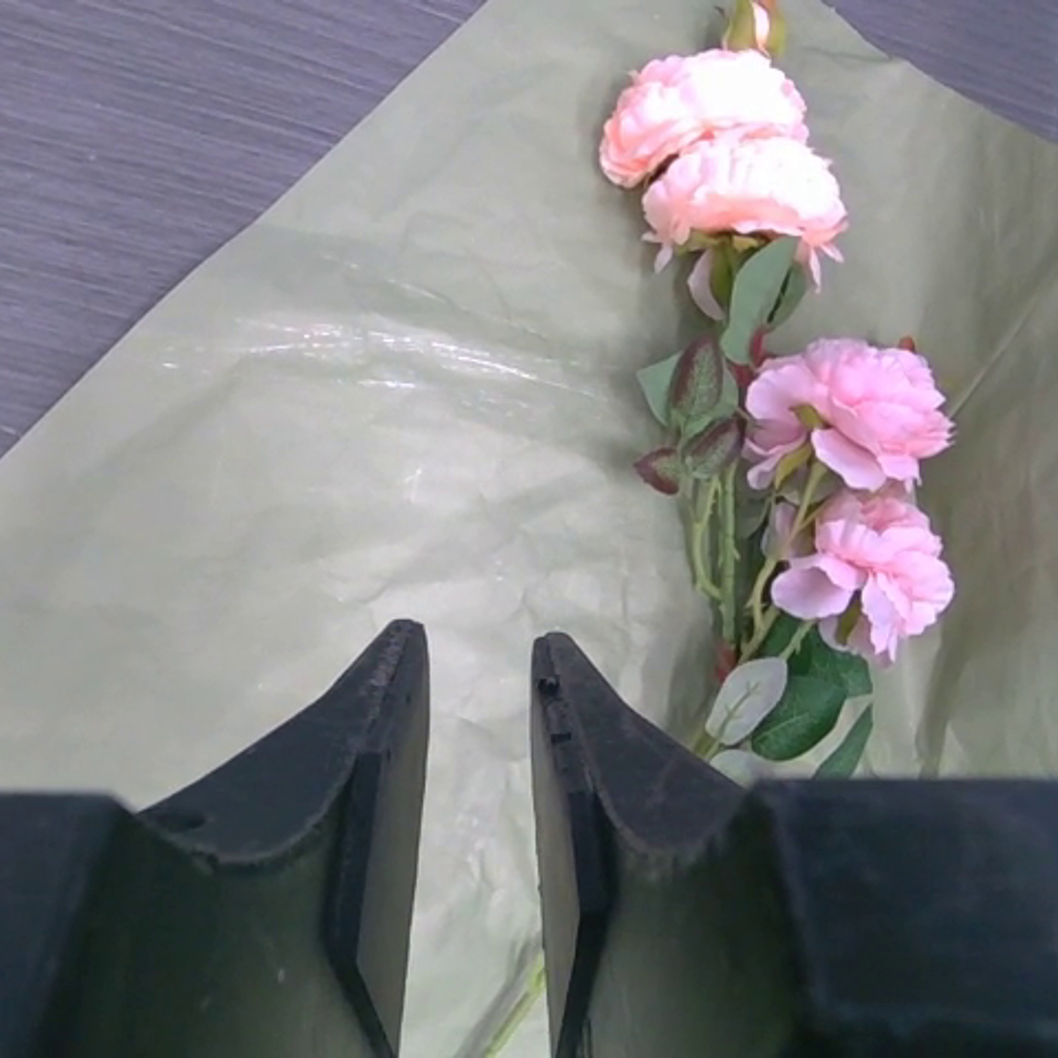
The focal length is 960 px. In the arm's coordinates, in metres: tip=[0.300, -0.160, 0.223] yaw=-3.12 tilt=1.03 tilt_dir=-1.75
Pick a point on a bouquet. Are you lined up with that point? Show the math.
Bouquet: at (803, 430)
Going straight down, the gripper lands at: (301, 651)
Offset right in the picture ≈ 0.176 m
Offset up in the picture ≈ 0.082 m
Picture right, in the arm's axes = (cos(yaw), sin(yaw)) = (cos(-3.12), sin(-3.12)) = (-1.000, -0.022)
Picture up, in the arm's axes = (-sin(yaw), cos(yaw)) = (0.022, -1.000)
Move = offset right · picture right + offset up · picture up = 0.176 · (-1.000, -0.022) + 0.082 · (0.022, -1.000) = (-0.174, -0.086) m
Goal = tip + move = (0.300, -0.160) + (-0.174, -0.086) = (0.126, -0.246) m
Distance to move = √((-0.174)² + (-0.086)²) = 0.194 m
Lined up (within 0.02 m)? 0.194 ≥ 0.02, so no
